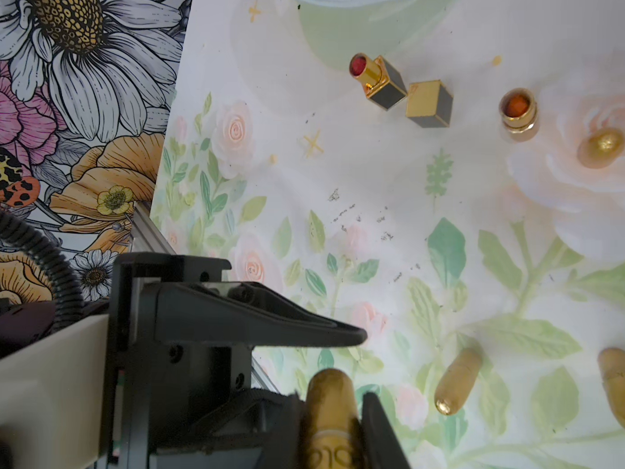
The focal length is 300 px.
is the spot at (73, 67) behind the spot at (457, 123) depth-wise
Yes
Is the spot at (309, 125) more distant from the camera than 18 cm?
Yes
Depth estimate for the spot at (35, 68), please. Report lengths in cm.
43 cm
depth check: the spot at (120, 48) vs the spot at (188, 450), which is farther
The spot at (120, 48)
